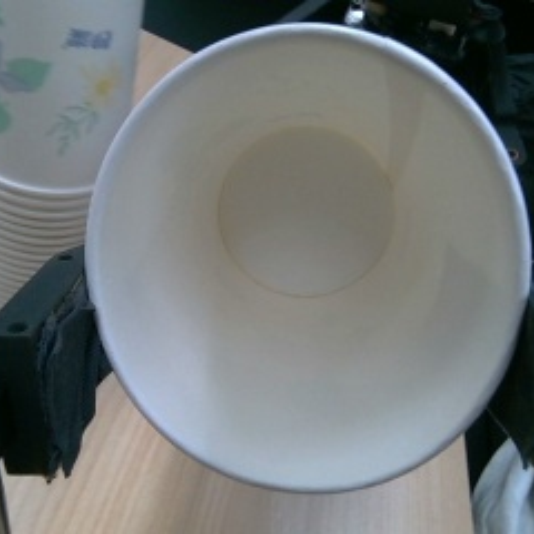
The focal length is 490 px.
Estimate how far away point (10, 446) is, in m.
0.074
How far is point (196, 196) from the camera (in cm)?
12.2
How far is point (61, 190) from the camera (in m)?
0.188
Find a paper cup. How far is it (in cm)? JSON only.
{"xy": [308, 252], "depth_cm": 13.9}
